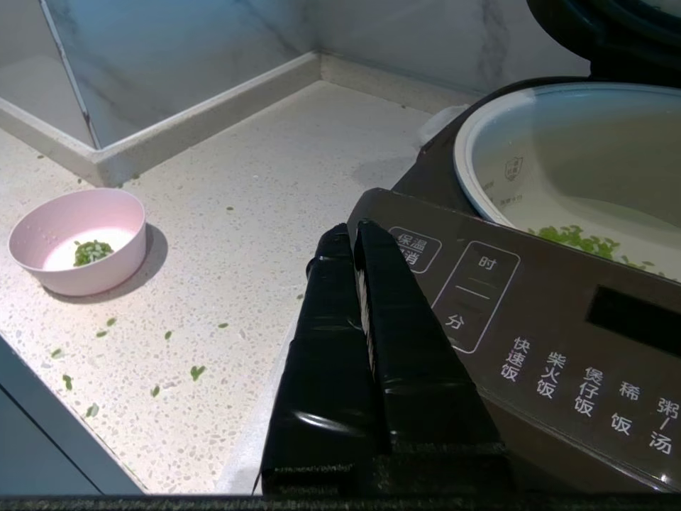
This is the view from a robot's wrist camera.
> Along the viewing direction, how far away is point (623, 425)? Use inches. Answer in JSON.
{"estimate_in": 5.0}
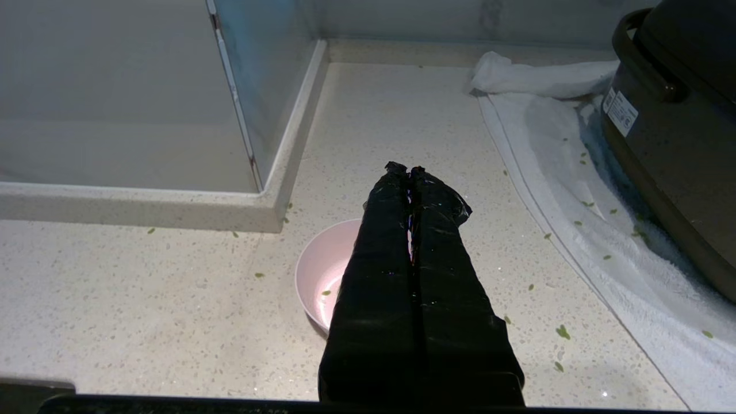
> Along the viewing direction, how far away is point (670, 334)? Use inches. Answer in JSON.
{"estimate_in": 12.8}
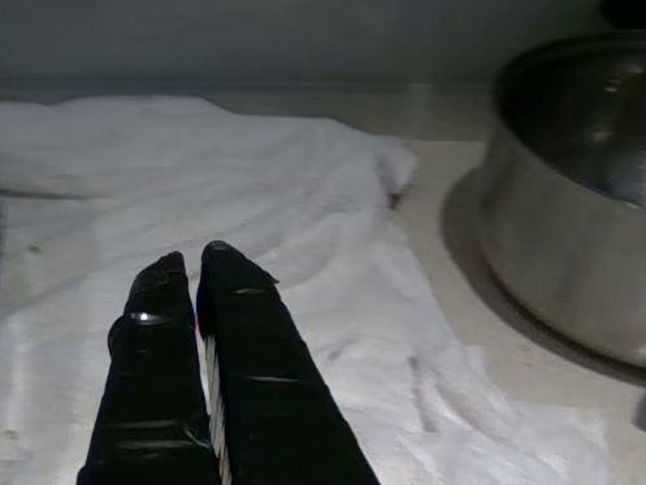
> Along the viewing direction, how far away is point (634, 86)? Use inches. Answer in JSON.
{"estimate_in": 25.7}
